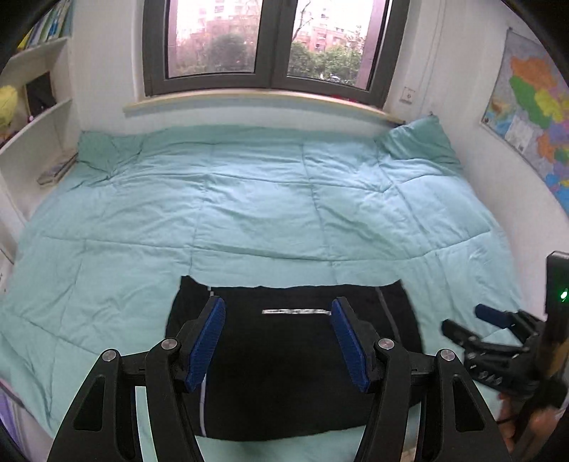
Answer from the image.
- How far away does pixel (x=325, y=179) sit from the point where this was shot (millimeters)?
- 787 millimeters or so.
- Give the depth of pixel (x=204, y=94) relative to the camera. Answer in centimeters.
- Approximately 73.5 centimeters.
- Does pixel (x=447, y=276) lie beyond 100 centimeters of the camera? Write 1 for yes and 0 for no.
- 0
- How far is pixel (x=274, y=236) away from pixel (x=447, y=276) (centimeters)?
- Roughly 54.1 centimeters.
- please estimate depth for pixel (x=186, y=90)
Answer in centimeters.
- Roughly 77.4 centimeters.
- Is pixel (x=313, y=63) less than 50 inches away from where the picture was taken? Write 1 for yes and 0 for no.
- 1
